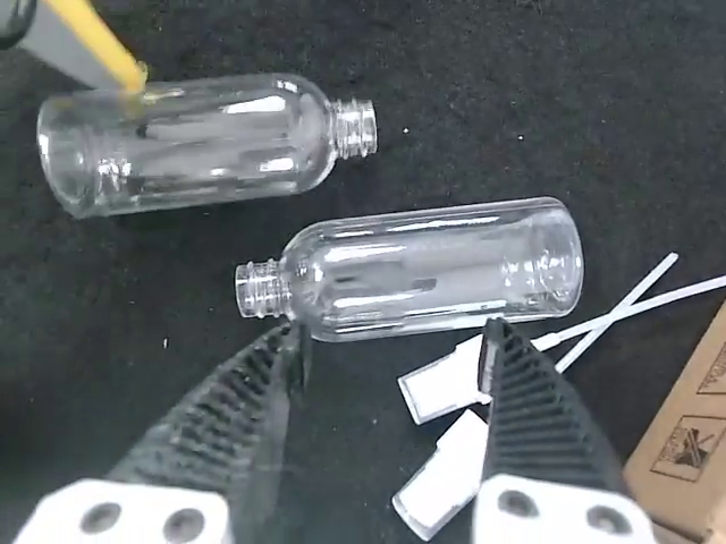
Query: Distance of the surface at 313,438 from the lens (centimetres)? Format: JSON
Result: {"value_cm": 18.5}
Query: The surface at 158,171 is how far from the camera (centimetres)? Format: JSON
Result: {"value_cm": 16.9}
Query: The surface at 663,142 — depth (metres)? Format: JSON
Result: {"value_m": 0.204}
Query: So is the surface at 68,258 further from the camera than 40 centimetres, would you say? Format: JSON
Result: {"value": false}
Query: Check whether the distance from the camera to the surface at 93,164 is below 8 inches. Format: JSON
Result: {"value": true}
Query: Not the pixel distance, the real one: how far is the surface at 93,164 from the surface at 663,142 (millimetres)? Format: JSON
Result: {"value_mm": 210}
